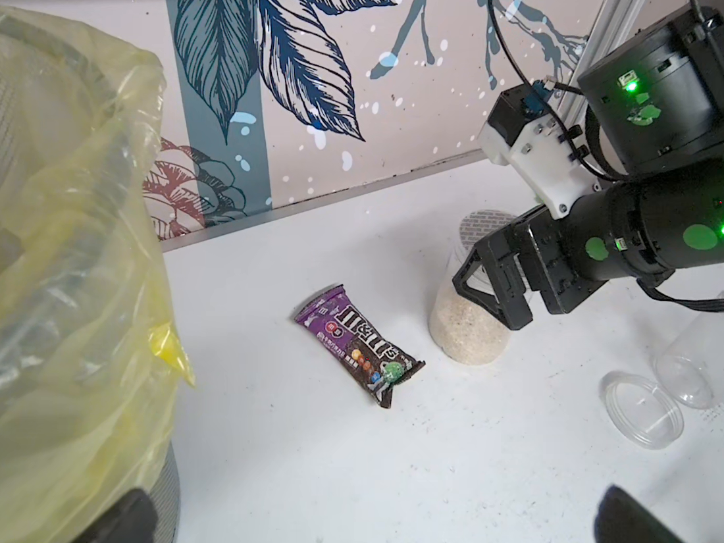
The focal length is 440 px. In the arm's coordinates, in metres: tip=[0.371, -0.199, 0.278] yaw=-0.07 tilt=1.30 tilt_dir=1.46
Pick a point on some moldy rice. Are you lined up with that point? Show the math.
Moldy rice: pixel (468, 341)
Going straight down, the gripper lands: below the image
Offset right in the image ≈ 0.124 m
Offset up in the image ≈ 0.220 m
Image right, in the arm's axes = (cos(yaw), sin(yaw)) = (cos(-0.07), sin(-0.07)) = (0.998, -0.070)
Image up, in the arm's axes = (-sin(yaw), cos(yaw)) = (0.070, 0.998)
Move = offset right × image right + offset up × image up = 0.124 × (0.998, -0.070) + 0.220 × (0.070, 0.998) = (0.139, 0.211) m
Target = tip + move = (0.371, -0.199) + (0.139, 0.211) = (0.510, 0.012) m
Distance to move = √(0.139² + 0.211²) = 0.253 m
Lined up (within 0.02 m)? 0.253 ≥ 0.02, so no
